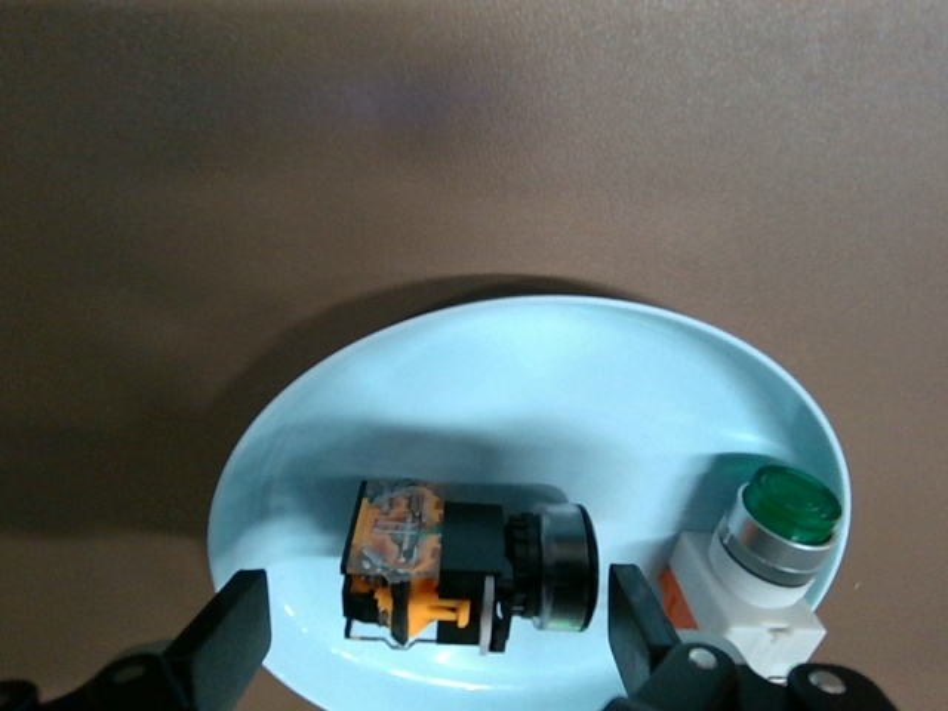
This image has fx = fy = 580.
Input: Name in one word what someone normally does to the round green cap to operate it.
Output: Press
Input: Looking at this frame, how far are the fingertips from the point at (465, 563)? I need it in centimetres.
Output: 2.0 cm
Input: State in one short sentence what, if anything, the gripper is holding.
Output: The gripper does not appear to be holding anything.
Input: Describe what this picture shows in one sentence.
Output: A pale blue plate on a brown surface holds a black and orange switch-like component and a white push button unit with a green cap, with black gripper fingers at the bottom edge.
